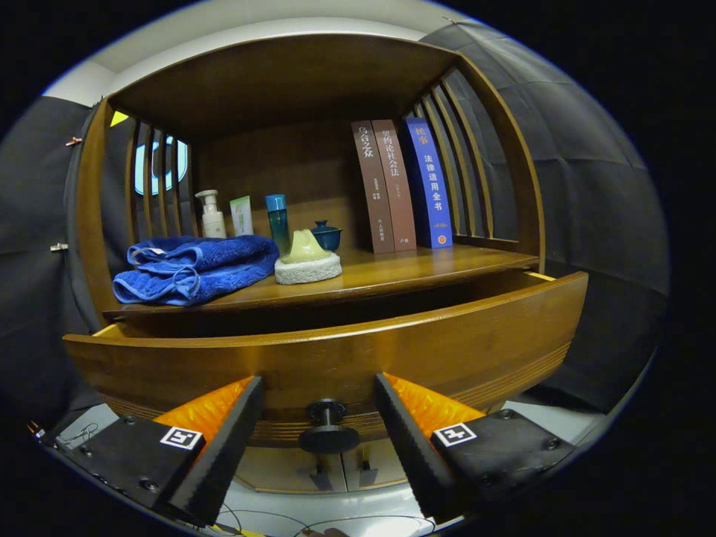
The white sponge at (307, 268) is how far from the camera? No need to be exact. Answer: 25 centimetres
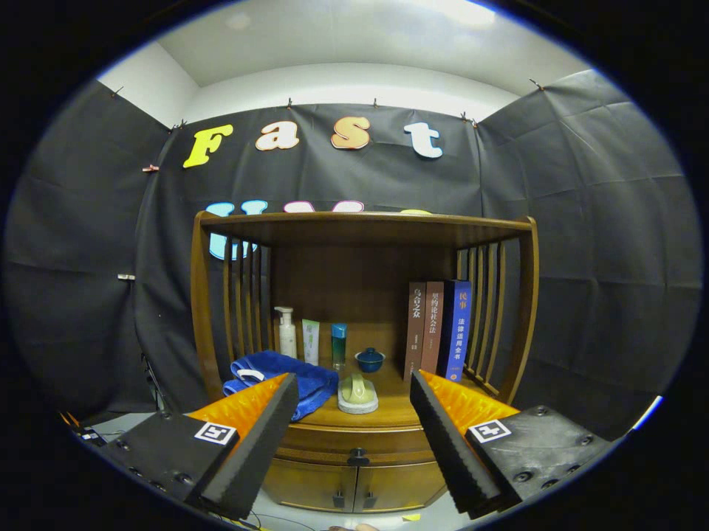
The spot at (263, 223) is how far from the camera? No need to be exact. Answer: 36 centimetres
